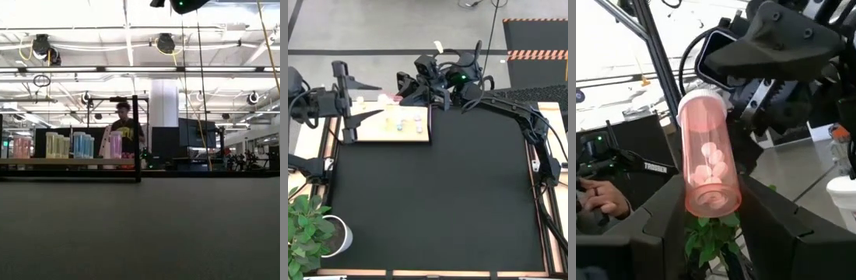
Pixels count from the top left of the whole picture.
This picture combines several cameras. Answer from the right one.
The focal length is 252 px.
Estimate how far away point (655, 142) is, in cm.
247.6
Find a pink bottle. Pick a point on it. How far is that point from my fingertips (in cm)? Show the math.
Where the fingertips would meet: at (709, 184), depth ≈ 10.9 cm
Pink bottle: at (707, 162), depth ≈ 10.2 cm
Ahead = object depth - fingertip depth = 10.2 - 10.9 = -0.7 cm
Right of the fingertips ≈ -0.2 cm
Down from the fingertips ≈ -1.0 cm
Distance = √(ahead² + right² + down²) = √((-0.7)² + (-0.2)² + (-1.0)²) = 1.2 cm
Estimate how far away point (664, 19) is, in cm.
325.9
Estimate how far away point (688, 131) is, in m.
0.12
